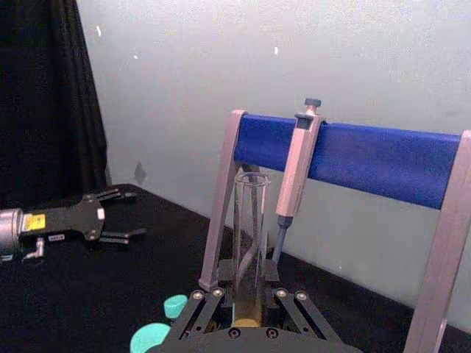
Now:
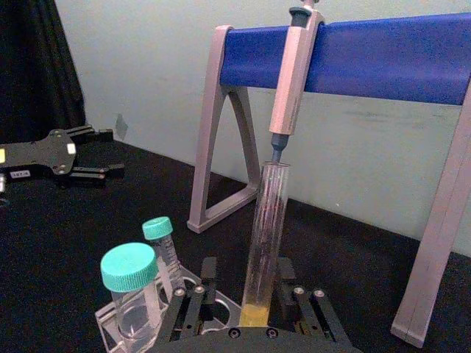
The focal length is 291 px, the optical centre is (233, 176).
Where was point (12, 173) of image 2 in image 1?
[49, 237]
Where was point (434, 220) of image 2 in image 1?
[422, 308]
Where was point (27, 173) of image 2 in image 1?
[62, 236]
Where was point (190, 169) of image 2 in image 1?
[205, 222]
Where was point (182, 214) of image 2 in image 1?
[195, 270]
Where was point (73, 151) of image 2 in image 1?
[102, 217]
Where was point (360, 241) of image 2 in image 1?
[361, 309]
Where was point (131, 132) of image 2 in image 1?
[149, 179]
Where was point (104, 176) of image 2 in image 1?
[128, 241]
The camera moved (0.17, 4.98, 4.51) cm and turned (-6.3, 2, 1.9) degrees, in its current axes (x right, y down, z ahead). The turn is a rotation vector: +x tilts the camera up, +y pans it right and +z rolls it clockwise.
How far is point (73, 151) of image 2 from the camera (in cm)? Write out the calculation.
In image 1: (102, 217)
Lens distortion: small
Corrected for the turn = (102, 217) rotated by (6.3, -2, -1.9) degrees = (92, 190)
Disparity in y = 190 - 151 = 39 px
Pixels from centre = 190 - 176 = 14 px
Depth = (focal length * move down - pixels from centre * move ahead) / disparity = (291 * 4.98 - 14 * 4.51) / 39 = (1449.18 - 63.14) / 39 = 1386.04 / 39 = 35.5 cm
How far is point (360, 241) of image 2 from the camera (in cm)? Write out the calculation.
In image 1: (361, 309)
Lens distortion: small
Corrected for the turn = (361, 309) rotated by (6.3, -2, -1.9) degrees = (348, 267)
Disparity in y = 267 - 241 = 26 px
Pixels from centre = 267 - 176 = 91 px
Depth = (focal length * move down - pixels from centre * move ahead) / disparity = (291 * 4.98 - 91 * 4.51) / 26 = (1449.18 - 410.41) / 26 = 1038.77 / 26 = 40.0 cm
